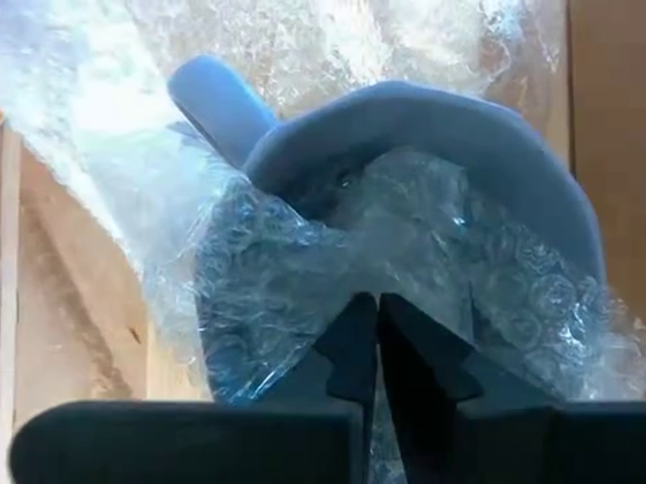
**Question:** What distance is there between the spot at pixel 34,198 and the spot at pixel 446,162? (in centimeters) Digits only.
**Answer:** 13.0

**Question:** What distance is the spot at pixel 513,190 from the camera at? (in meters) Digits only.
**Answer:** 0.111

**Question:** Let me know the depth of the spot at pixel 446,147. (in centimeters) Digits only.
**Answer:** 11.0

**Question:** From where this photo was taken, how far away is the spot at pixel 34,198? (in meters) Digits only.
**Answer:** 0.146

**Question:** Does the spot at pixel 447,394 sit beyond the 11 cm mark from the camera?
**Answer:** no

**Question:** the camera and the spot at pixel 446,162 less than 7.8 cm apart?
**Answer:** no

